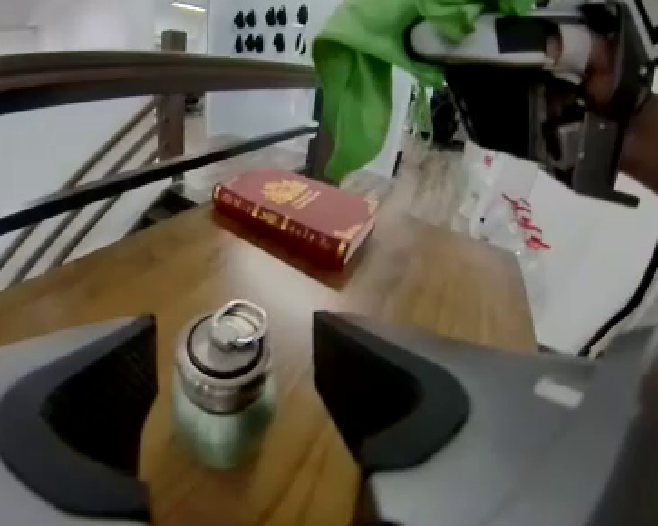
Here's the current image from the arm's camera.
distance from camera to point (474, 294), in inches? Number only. 17.3
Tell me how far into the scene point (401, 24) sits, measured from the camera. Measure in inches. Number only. 4.8
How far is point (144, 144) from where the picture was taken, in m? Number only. 1.593
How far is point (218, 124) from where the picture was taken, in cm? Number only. 344.1
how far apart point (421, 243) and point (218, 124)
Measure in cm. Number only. 395.4
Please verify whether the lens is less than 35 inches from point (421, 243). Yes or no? Yes.
